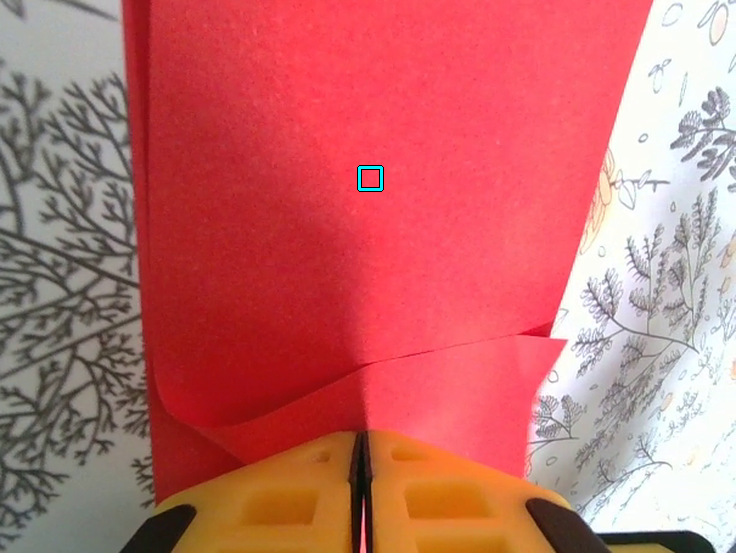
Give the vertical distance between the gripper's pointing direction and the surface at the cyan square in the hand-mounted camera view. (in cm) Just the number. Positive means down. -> -5.3
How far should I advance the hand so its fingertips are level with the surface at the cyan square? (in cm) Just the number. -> 0.6
